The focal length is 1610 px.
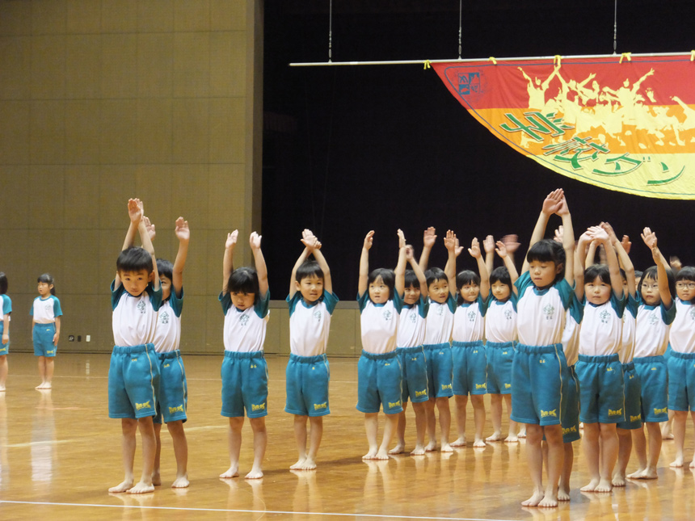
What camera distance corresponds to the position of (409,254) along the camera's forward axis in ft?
43.6

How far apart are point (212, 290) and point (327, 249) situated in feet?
9.51

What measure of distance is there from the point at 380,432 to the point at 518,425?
4.35ft

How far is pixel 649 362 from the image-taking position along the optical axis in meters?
11.9

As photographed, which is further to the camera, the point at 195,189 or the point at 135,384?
the point at 195,189

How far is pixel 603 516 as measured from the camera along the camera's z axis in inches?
364

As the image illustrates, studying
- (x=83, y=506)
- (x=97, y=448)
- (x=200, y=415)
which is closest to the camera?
(x=83, y=506)

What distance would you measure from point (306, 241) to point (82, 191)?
69.5 ft

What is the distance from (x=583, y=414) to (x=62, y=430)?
6.30m

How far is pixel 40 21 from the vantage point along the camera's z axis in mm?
33008

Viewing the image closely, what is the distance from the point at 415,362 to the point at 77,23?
20897 millimetres

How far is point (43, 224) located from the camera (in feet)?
107

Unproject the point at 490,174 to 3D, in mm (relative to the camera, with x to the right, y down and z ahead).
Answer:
(2817, -1708, 31745)

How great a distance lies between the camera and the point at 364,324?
43.0ft

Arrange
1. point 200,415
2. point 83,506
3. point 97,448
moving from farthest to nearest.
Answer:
point 200,415, point 97,448, point 83,506

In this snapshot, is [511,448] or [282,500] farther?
[511,448]

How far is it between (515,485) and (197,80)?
22.2 metres

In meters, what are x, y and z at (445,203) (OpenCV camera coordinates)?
(1.96, -1.14, 32.08)

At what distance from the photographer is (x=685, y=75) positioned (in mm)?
24140

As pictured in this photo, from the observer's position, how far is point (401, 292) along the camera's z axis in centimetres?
1302

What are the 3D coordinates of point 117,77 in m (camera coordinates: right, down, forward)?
(-4.66, -3.70, 32.59)

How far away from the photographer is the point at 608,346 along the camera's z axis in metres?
10.8

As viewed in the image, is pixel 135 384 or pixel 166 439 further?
pixel 166 439
